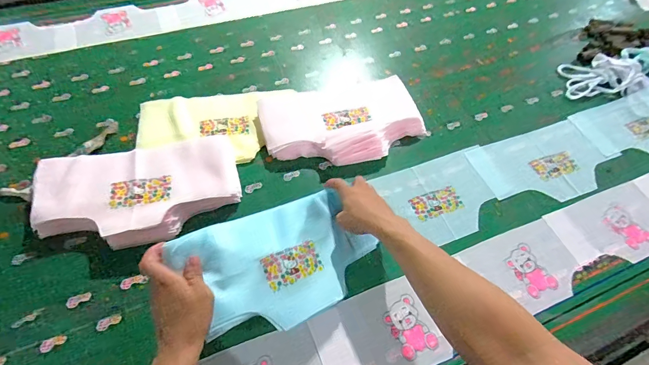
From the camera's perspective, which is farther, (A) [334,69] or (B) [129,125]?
(A) [334,69]

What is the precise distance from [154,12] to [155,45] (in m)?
0.121

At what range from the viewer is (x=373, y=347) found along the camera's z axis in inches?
20.81

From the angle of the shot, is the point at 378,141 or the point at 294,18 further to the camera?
the point at 294,18

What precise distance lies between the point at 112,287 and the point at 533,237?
72.6 cm

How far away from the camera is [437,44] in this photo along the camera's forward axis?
91.0 centimetres

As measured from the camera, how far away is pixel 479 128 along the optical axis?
779mm

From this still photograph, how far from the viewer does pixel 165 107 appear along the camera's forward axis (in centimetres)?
71.8

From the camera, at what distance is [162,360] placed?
1.239 feet

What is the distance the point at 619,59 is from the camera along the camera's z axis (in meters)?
0.847

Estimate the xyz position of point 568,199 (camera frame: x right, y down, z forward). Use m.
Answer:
(0.480, 0.034, 0.678)

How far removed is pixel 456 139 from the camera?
0.762 m

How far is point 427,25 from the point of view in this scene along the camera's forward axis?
3.101 feet

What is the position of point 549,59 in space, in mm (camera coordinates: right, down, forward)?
(581, -319, 893)

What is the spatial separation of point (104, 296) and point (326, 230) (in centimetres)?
36.4

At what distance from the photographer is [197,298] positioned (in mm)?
421

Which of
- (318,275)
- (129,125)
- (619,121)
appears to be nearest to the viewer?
(318,275)

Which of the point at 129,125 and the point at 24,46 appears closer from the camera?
the point at 129,125

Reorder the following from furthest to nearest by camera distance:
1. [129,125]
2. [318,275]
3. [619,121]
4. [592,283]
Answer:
[619,121], [129,125], [592,283], [318,275]

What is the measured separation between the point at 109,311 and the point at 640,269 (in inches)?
35.62

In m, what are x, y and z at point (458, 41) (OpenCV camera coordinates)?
(0.357, -0.377, 0.919)

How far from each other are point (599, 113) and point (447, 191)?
445 mm

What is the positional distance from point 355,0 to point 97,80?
685 mm
